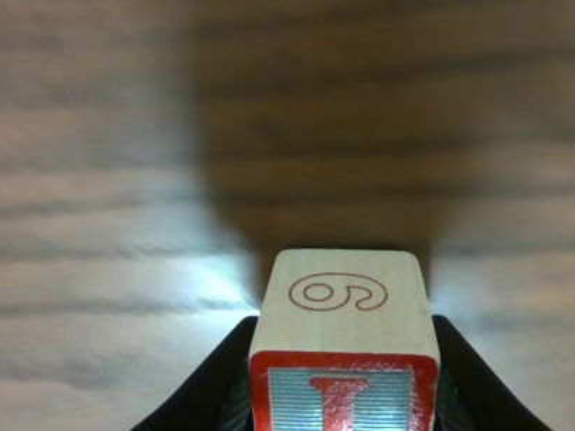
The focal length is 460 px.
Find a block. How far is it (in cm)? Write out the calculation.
Position in the image: (343, 345)
Opposite edges: (252, 340), (435, 340)
Apparent size = 435 − 252 = 183 px
True size ≈ 2.9 cm
Distance from the camera = focal length × true size / apparent size = 460 × 2.9 / 183 = 7.3 cm
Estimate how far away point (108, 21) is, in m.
0.08
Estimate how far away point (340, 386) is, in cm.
7.3
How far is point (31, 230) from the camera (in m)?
0.10
